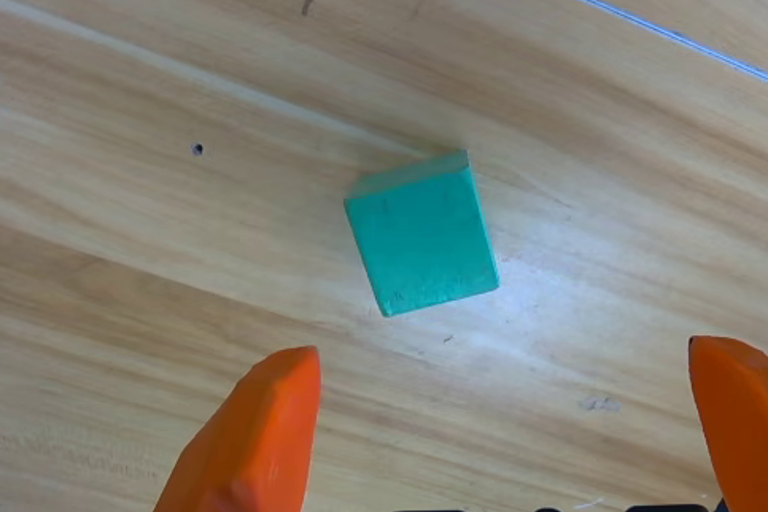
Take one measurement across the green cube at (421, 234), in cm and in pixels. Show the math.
Real span ≈ 4.0 cm
Edges: (359, 250), (482, 219)
Span in pixels = √((482 − 359)² + (250 − 219)²) = 127 px
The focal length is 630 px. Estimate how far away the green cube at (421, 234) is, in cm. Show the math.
Distance from the camera = focal length × real span / span in pixels = 630 × 4.0 / 127 = 19.8 cm
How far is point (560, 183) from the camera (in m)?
0.230
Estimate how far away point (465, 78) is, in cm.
21.5
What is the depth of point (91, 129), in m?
0.218
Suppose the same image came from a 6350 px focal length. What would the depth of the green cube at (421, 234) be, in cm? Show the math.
Distance from the camera = focal length × real span / span in pixels = 6350 × 4.0 / 127 = 200.0 cm
